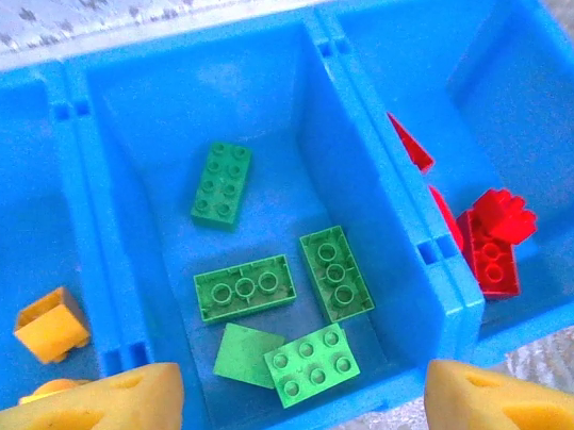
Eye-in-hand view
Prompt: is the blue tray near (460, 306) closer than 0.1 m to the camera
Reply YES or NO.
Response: NO

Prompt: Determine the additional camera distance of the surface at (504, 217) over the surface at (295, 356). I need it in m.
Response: 0.052 m

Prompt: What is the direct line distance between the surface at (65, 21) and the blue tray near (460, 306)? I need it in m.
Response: 0.411 m

